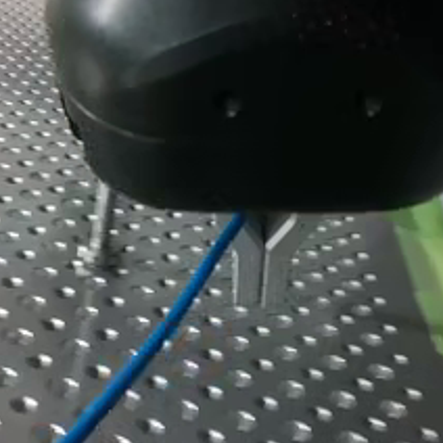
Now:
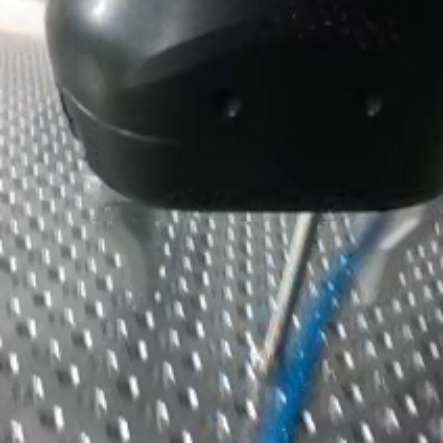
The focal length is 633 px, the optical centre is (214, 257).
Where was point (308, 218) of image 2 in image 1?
hidden
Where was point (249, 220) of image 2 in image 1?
hidden
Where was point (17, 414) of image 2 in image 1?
out of view
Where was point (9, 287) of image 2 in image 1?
out of view
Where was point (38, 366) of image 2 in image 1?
out of view
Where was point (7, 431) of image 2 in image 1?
out of view
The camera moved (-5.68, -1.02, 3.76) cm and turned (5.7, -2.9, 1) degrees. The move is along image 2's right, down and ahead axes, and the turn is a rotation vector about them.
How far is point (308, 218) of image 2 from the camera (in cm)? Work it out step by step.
Match in image 1: hidden, so can't triangulate
Estimated depth ≈ 21.0 cm
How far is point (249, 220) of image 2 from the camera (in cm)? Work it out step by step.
Match in image 1: hidden, so can't triangulate
Estimated depth ≈ 35.1 cm
